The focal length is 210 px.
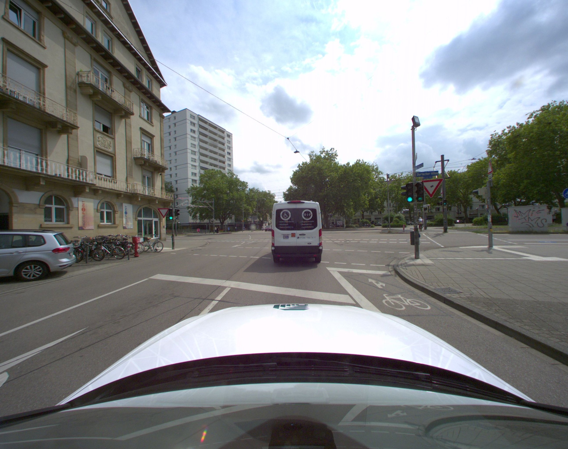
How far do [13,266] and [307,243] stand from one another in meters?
9.51

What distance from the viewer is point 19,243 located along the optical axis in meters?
7.04

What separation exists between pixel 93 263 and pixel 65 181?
6.97 metres

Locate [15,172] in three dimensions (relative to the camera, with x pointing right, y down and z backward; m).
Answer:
(-13.75, -2.54, -10.72)

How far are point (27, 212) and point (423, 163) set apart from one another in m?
20.2

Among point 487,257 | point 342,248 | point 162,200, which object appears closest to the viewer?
point 487,257

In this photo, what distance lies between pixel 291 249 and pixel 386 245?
8626 mm

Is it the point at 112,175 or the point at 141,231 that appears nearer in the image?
the point at 112,175

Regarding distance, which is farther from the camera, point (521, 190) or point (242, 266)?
point (521, 190)

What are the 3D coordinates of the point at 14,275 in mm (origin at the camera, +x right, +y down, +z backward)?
(-8774, 1640, -6807)

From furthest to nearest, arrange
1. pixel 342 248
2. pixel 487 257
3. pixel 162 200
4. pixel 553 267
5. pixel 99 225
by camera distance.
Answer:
1. pixel 162 200
2. pixel 99 225
3. pixel 342 248
4. pixel 487 257
5. pixel 553 267

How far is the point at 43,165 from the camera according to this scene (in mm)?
11840

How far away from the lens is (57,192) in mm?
13401

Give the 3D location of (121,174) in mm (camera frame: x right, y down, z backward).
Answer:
(-14613, -4222, -18680)

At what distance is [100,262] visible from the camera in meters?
10.2

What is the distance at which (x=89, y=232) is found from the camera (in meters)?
15.3

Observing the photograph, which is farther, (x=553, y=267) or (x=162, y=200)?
(x=162, y=200)

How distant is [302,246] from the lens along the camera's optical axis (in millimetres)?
7718

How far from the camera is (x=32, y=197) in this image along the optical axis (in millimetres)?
12028

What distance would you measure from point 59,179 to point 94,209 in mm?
3599

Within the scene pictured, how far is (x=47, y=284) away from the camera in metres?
6.83

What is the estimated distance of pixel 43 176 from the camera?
11.9 meters

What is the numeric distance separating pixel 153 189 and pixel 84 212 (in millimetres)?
8349
